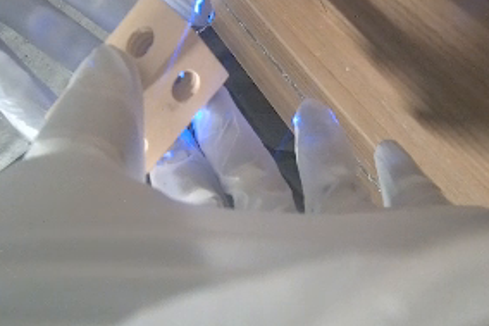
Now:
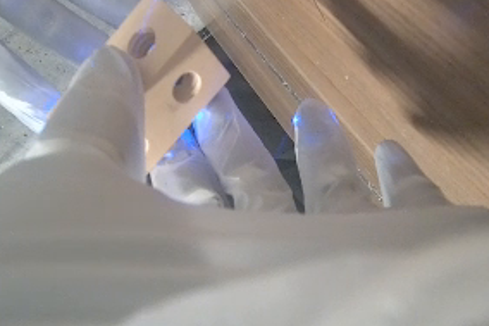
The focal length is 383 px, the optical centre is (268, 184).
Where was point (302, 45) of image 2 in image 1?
[303, 36]
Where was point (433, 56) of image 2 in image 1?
[435, 48]
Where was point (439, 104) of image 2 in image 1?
[441, 96]
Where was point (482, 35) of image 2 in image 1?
[486, 28]
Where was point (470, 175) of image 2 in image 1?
[471, 166]
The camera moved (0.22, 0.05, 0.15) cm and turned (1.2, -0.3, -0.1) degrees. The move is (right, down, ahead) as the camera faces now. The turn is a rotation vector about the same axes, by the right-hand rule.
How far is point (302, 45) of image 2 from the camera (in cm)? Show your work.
In image 1: (303, 36)
Lens distortion: small, but non-square pixels can throw off triangulation
Estimated depth ≈ 29.5 cm
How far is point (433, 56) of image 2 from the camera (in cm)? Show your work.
In image 1: (435, 48)
Lens distortion: small, but non-square pixels can throw off triangulation
Estimated depth ≈ 14.8 cm
